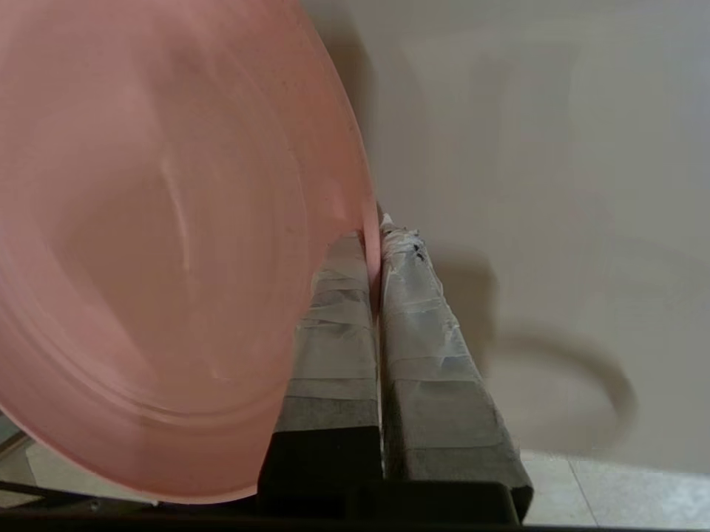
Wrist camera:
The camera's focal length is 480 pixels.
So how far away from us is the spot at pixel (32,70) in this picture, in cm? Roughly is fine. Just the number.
18

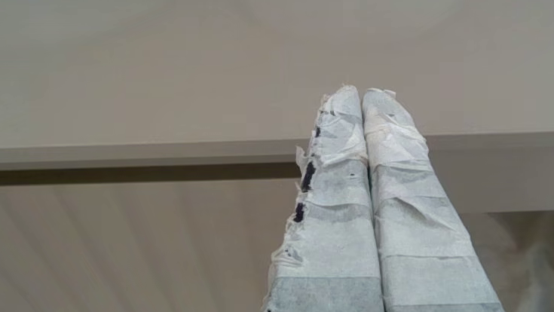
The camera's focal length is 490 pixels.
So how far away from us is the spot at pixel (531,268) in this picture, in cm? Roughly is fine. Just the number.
71

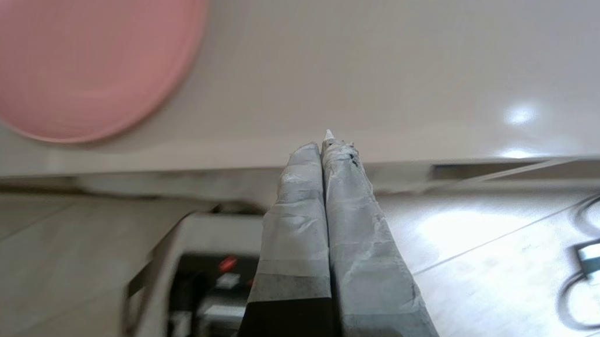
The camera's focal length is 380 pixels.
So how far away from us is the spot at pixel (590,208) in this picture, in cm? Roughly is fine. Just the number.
107

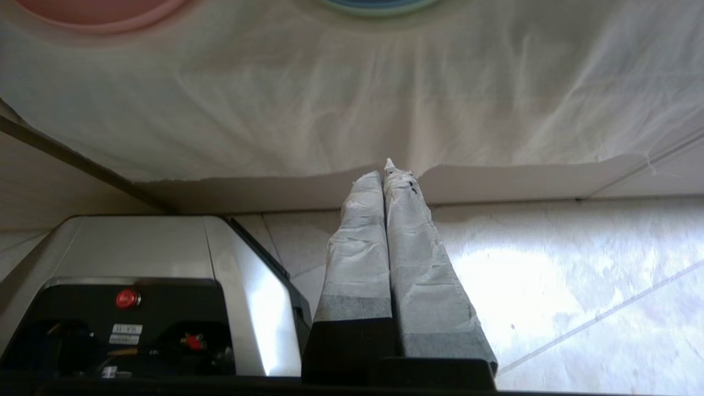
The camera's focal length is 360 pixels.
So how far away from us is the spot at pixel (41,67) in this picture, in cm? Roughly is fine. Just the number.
32

